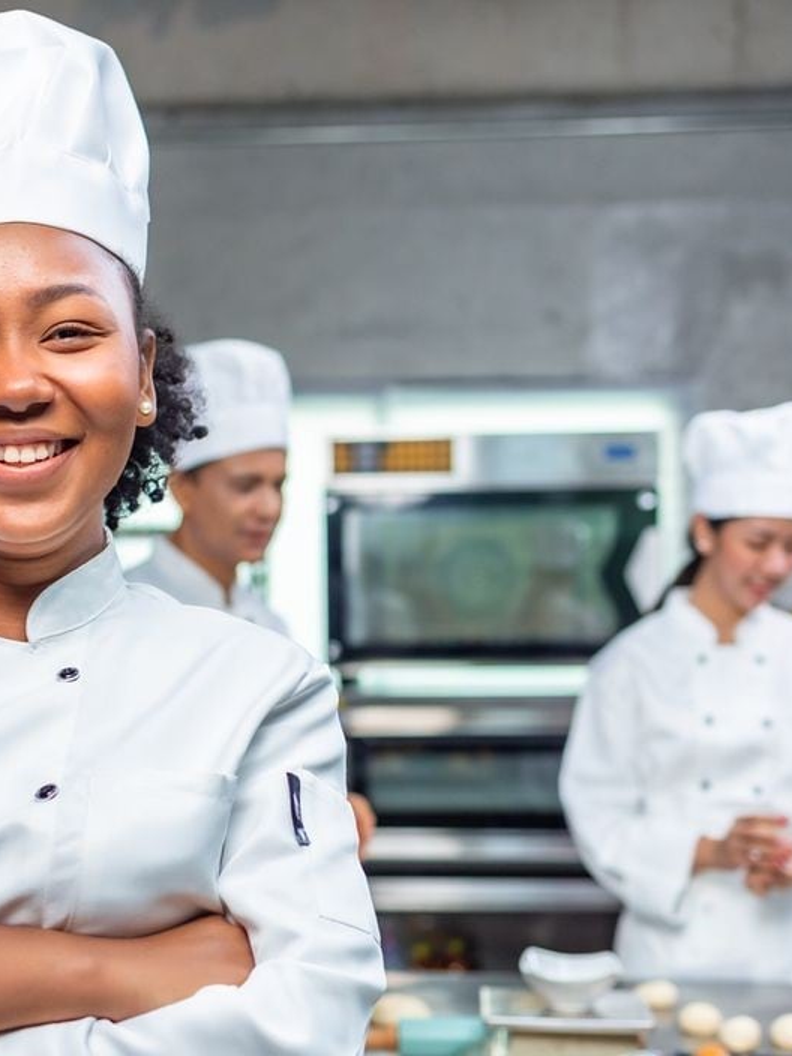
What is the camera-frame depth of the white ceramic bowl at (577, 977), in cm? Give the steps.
Opposite edges: (518, 966), (623, 972)
Physical size parallel to the image plane ≈ 13.6 cm
Size in pixels = sqrt((623 - 518)^2 + (972 - 966)^2) = 105 px
Focal length ≈ 1580 px
Distance = focal length * physical size / size in pixels = 1580 * 13.6 / 105 = 204.6 cm
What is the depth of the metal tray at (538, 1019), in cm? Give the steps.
Opposite edges: (479, 1009), (653, 1015)
Physical size parallel to the image plane ≈ 22.1 cm
Size in pixels = sqrt((653 - 479)^2 + (1015 - 1009)^2) = 174 px
Distance = focal length * physical size / size in pixels = 1580 * 22.1 / 174 = 200.7 cm
